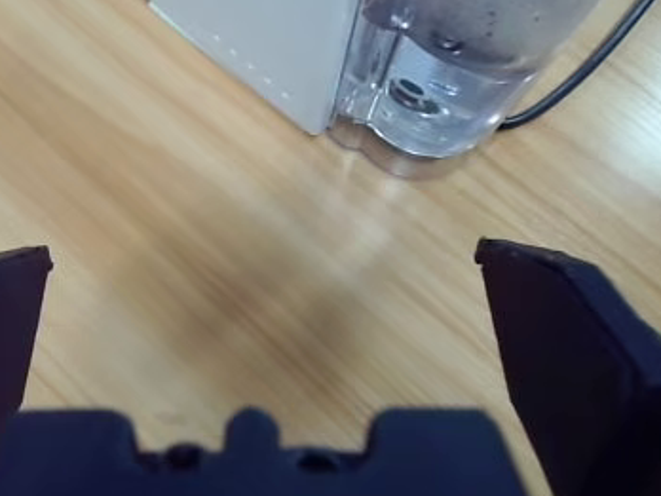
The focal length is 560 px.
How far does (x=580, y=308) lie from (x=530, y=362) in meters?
0.02

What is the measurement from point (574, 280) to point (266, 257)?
19.4 centimetres

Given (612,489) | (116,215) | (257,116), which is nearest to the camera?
(612,489)

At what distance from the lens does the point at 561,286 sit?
97mm

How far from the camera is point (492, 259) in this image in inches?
4.71

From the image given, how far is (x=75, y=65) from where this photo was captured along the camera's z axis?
29.6 cm

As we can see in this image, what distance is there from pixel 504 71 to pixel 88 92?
20.6 centimetres

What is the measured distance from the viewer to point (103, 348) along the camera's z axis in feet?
0.83

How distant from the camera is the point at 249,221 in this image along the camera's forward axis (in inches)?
11.09

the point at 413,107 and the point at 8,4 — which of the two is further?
the point at 8,4

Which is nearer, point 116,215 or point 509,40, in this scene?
point 509,40

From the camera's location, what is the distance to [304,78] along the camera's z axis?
0.865 ft

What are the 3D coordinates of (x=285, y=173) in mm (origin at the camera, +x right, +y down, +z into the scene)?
(-23, -38, 292)

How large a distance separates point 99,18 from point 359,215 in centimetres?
18.2

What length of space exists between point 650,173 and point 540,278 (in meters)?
0.25

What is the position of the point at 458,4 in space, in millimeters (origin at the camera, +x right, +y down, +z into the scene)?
(40, -77, 191)

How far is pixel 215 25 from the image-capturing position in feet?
0.92

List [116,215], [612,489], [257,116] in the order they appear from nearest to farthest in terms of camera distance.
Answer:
[612,489] < [116,215] < [257,116]

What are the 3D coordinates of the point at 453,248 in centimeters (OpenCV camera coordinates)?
(6.0, 0.0, 29.2)

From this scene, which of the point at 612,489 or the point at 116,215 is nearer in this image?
the point at 612,489

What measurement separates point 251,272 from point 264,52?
0.10m

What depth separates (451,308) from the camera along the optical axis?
0.28 m

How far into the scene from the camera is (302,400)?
0.848 ft
